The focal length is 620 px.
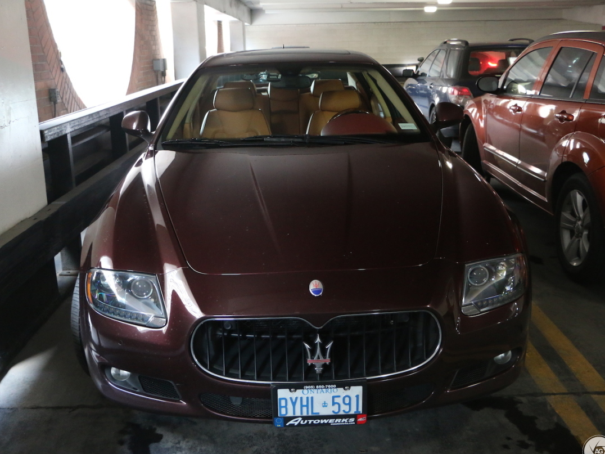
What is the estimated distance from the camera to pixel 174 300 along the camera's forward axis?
2006mm

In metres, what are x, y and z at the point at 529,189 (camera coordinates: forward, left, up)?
(4.57, -1.68, 0.28)

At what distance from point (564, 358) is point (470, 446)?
3.13 ft

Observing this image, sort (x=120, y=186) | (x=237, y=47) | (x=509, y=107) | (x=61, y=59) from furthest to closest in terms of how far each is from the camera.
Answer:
(x=237, y=47) → (x=61, y=59) → (x=509, y=107) → (x=120, y=186)

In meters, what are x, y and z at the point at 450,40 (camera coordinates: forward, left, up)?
(8.76, -2.09, 2.64)

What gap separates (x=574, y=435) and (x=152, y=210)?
188cm

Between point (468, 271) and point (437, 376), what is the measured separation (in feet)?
1.22

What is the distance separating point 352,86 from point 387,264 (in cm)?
220

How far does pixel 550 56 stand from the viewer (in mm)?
4547

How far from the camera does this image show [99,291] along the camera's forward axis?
2.16 m

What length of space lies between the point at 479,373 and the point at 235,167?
53.5 inches

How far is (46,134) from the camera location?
3.65m

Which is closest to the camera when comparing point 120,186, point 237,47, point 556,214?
point 120,186

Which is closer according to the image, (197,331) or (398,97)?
(197,331)

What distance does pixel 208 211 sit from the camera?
7.78 feet

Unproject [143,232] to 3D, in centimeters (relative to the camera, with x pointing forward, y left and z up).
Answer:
(227, 58, -2)

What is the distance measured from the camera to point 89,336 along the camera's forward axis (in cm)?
217

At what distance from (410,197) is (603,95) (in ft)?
6.22

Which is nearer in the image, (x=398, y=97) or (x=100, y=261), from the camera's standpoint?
(x=100, y=261)

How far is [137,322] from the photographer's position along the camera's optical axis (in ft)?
6.74

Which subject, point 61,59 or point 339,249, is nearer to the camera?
point 339,249

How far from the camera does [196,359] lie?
2002mm

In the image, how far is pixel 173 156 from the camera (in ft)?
9.70
